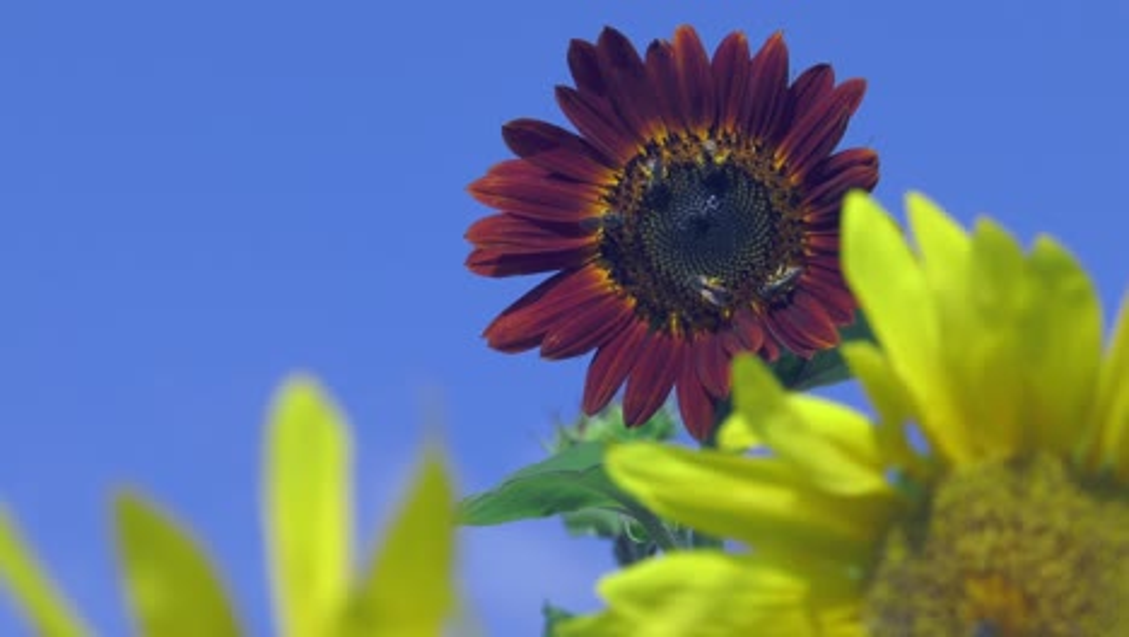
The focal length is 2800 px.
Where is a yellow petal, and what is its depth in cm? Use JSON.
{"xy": [749, 500], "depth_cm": 64.1}
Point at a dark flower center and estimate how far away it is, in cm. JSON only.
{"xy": [700, 232], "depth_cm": 111.9}
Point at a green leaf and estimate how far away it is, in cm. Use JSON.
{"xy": [560, 493], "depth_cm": 89.3}
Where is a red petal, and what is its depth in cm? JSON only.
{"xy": [534, 189], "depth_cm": 107.6}
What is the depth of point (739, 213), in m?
1.122
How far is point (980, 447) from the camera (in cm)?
66.5
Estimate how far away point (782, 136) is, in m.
1.076
